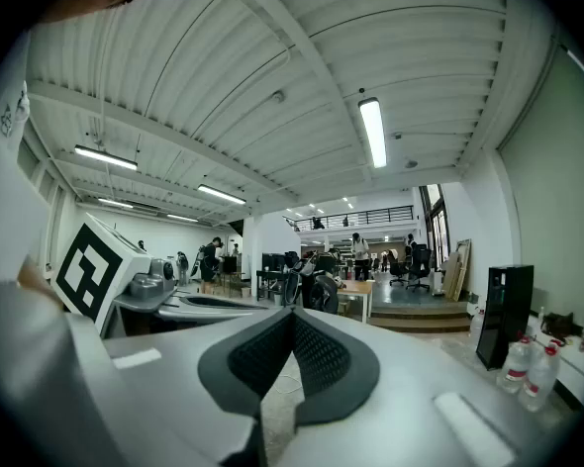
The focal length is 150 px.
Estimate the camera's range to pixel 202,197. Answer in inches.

141.5 inches from the camera.

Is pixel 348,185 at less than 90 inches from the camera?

No

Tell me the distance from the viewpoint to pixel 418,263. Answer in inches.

Estimated at 119.3 inches.

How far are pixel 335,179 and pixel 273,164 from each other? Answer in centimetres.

133.3 centimetres

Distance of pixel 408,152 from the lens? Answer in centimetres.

189.7 centimetres or so.

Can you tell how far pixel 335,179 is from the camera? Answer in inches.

About 118.8 inches from the camera.

